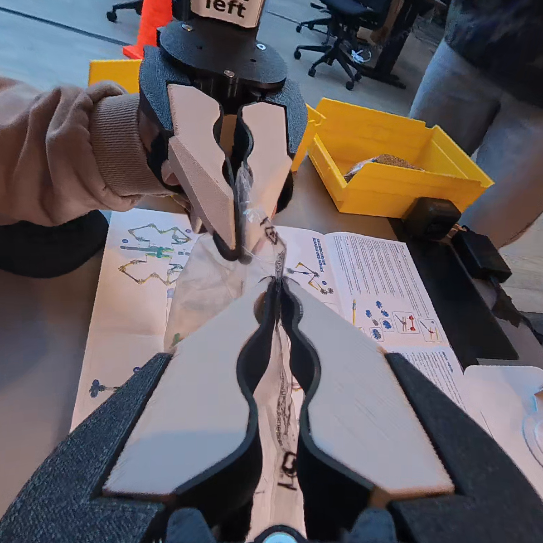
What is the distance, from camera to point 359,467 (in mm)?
63

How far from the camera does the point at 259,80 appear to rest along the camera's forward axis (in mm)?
218

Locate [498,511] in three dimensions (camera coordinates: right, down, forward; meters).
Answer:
(0.038, 0.040, 0.055)

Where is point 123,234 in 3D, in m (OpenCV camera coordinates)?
(-0.177, -0.040, 0.452)

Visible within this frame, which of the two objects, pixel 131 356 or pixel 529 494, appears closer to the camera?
pixel 529 494

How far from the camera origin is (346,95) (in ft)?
11.254

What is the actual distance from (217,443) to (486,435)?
0.177 ft

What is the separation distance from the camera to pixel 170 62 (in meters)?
0.214

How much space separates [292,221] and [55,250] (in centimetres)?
32.8

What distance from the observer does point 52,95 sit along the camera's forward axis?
312 millimetres

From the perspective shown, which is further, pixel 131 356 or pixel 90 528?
pixel 131 356

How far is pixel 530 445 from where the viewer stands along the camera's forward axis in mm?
389

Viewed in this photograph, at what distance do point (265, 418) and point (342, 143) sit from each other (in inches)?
25.27

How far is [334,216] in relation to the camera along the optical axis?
0.633 meters

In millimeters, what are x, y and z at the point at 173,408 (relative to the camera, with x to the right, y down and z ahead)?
(-21, 30, 77)

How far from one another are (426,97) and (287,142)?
83.2cm

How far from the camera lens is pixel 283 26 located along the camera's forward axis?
14.140 feet

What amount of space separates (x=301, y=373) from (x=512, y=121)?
0.884 metres

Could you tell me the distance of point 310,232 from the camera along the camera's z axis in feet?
1.803

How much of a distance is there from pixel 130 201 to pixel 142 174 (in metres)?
0.050
